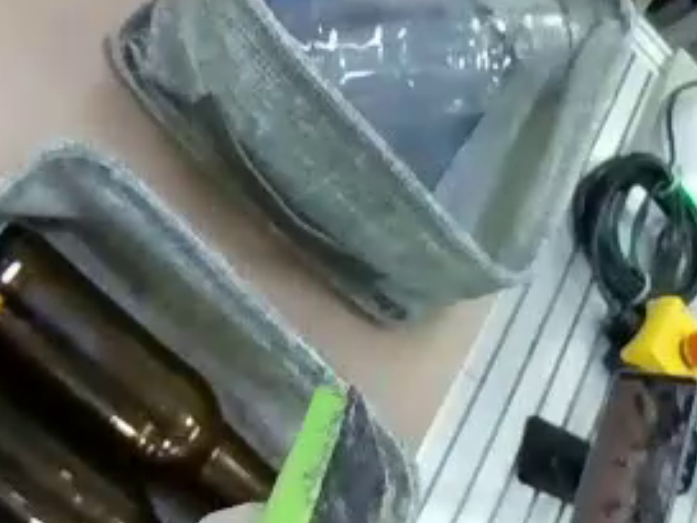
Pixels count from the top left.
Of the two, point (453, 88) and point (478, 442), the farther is point (478, 442).
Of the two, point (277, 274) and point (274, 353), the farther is point (277, 274).
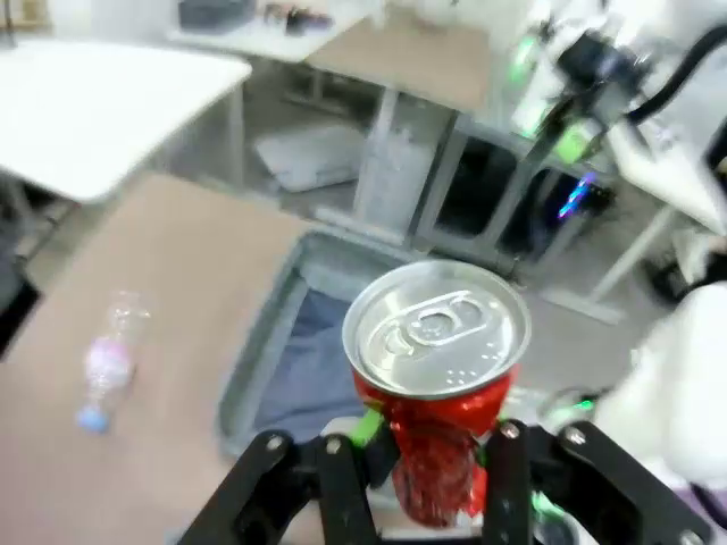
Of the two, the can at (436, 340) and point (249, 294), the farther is point (249, 294).
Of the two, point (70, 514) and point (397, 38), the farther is point (397, 38).
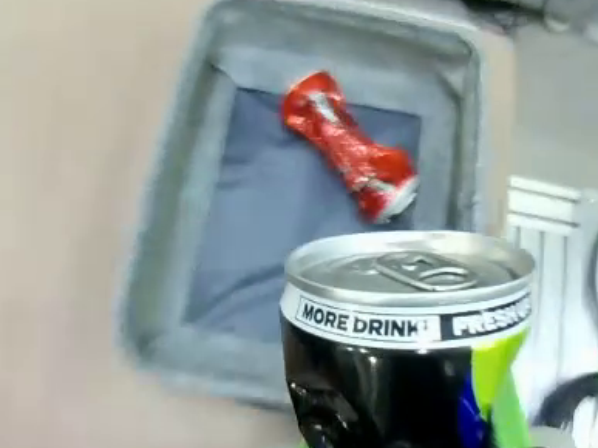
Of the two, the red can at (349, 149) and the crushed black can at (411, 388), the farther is the red can.
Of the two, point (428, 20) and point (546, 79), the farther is point (546, 79).
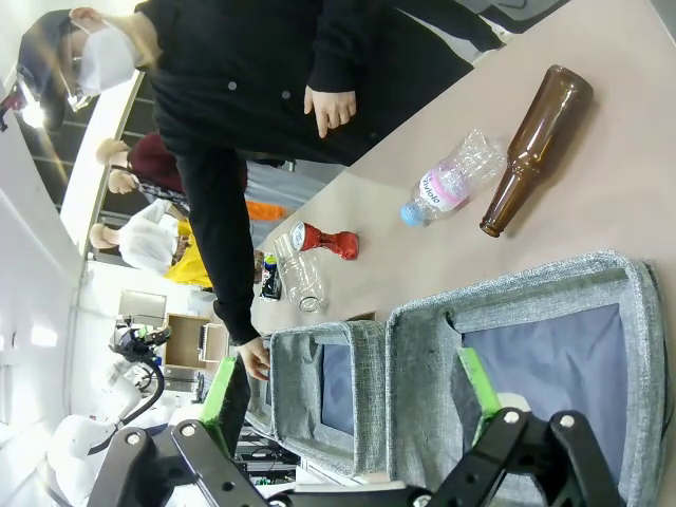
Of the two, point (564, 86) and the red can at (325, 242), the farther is the red can at (325, 242).
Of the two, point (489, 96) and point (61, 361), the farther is point (61, 361).
